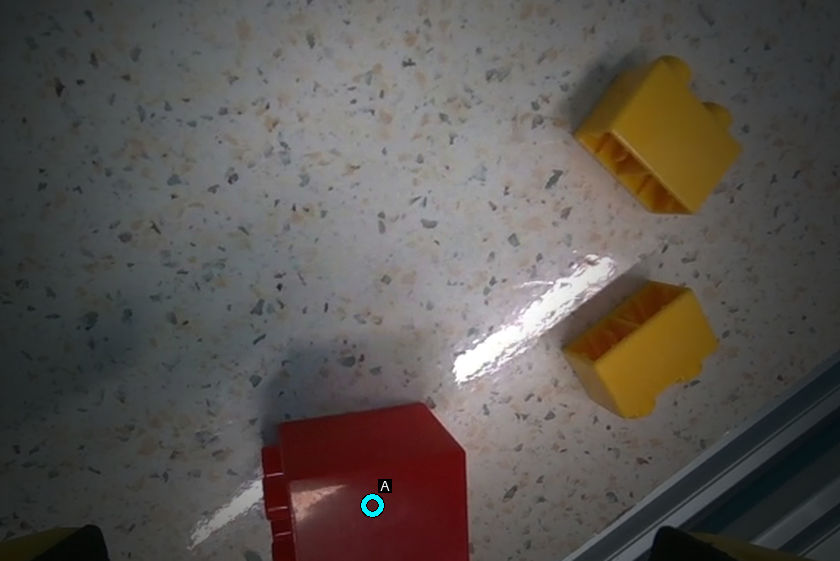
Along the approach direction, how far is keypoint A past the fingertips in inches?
1.0 inches

